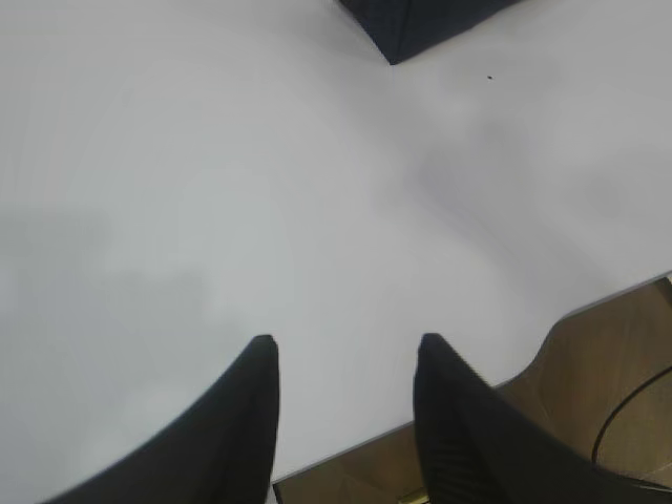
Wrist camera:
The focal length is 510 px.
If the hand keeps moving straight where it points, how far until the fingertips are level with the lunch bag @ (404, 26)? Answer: It's 39.2 cm.
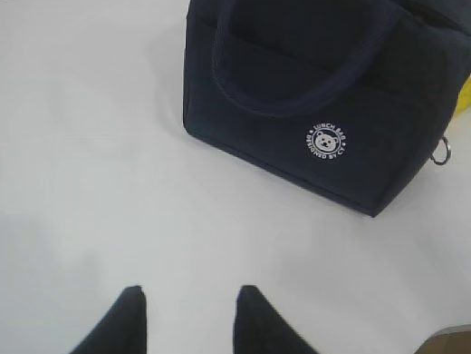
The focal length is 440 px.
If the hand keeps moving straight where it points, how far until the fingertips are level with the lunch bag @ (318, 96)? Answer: It's 25.4 cm.
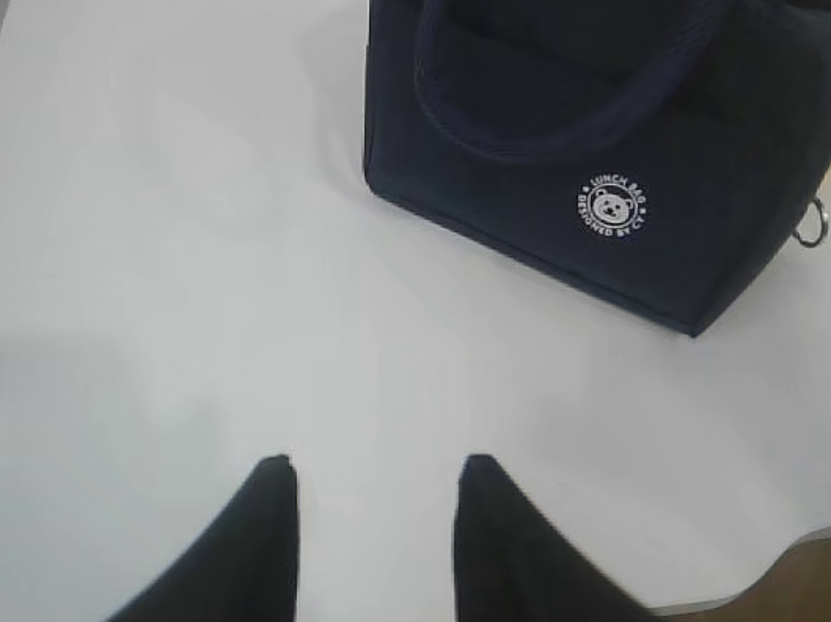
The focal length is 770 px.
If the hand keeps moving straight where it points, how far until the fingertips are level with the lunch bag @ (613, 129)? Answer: It's 25.6 cm.
